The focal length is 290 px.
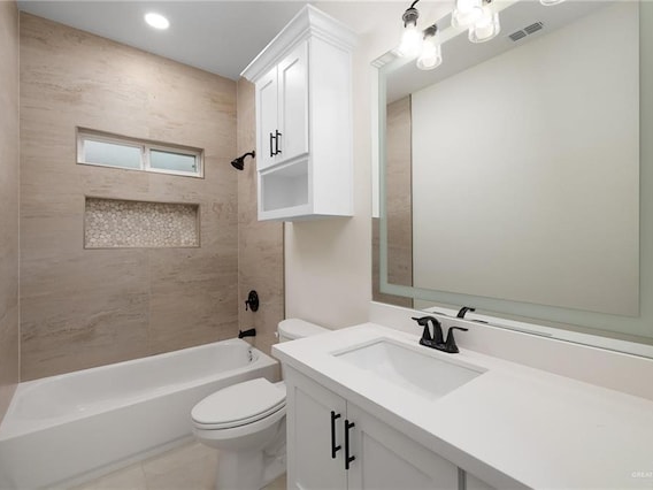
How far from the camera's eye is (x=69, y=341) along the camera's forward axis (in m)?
2.11

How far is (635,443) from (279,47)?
204cm

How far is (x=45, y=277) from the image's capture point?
204 centimetres

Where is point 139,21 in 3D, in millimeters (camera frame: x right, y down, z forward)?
(-1306, -1567, 2045)

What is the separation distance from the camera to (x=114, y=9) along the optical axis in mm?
1940

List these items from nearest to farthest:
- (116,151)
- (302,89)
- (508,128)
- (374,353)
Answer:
(508,128)
(374,353)
(302,89)
(116,151)

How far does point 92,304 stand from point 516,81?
290 cm

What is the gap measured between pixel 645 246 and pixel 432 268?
0.67 meters

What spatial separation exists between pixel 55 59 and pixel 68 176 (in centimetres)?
82

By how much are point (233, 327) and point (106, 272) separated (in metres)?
1.15

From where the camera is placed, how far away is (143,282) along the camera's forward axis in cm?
239

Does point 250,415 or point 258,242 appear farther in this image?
point 258,242

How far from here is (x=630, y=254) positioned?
2.63 ft

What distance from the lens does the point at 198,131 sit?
263 cm

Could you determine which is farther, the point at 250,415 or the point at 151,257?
the point at 151,257

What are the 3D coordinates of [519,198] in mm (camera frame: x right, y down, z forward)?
(693, -168, 1032)

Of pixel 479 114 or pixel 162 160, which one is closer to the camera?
pixel 479 114

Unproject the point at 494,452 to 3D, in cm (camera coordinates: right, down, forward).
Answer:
(33, 40, 56)

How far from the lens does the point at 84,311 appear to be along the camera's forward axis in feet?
7.12

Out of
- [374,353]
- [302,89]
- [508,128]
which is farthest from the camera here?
[302,89]

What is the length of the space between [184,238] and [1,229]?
3.85 feet

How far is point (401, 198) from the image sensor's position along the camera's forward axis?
56.8 inches

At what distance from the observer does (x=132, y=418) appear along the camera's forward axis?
5.78 feet
